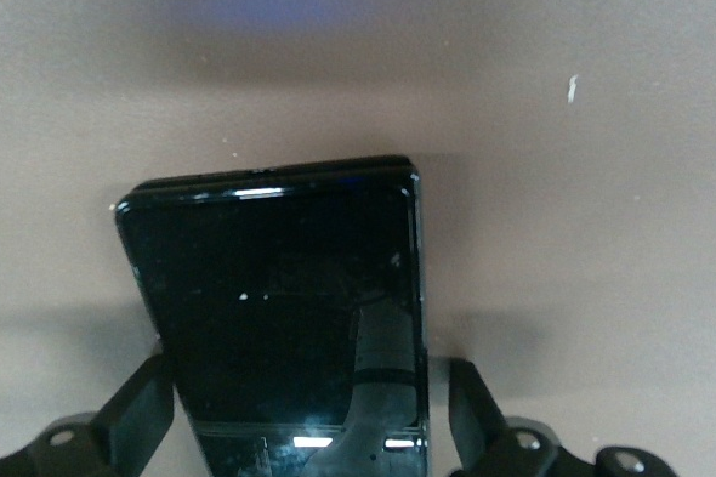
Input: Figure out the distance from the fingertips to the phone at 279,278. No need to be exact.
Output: 0.06 meters.
